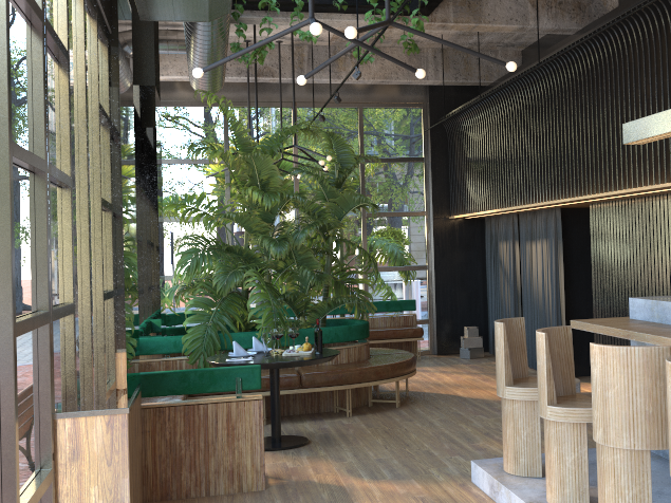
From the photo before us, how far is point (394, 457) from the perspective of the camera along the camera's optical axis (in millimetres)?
7323

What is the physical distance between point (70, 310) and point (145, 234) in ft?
13.2

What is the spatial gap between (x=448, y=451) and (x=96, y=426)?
9.77 feet

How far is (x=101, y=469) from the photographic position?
5457 mm

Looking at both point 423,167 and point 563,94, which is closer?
point 563,94

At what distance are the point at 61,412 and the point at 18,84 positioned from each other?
1782mm

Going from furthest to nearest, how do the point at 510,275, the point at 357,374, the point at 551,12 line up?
the point at 510,275
the point at 551,12
the point at 357,374

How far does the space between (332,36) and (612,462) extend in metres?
9.10

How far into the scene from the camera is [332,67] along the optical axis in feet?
42.8

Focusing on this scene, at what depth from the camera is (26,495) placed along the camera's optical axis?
15.8 feet

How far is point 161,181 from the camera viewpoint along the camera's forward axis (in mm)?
10161

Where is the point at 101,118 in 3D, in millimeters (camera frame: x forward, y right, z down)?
(5462, -1284, -743)

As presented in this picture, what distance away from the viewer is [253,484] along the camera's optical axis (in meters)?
6.56

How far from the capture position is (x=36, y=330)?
5.32 meters

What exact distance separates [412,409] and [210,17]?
4.40 m

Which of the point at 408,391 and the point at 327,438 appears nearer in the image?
the point at 327,438

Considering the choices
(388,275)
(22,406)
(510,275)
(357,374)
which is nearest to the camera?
(22,406)

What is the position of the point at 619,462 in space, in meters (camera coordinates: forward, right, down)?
(4.32, 1.34, 1.00)

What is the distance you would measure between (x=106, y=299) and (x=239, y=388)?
1436 mm

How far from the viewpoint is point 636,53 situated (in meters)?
7.62

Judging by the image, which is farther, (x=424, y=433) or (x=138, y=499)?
(x=424, y=433)

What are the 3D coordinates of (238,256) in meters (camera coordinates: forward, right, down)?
(9.92, -0.98, 0.04)

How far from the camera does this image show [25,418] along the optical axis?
196 inches
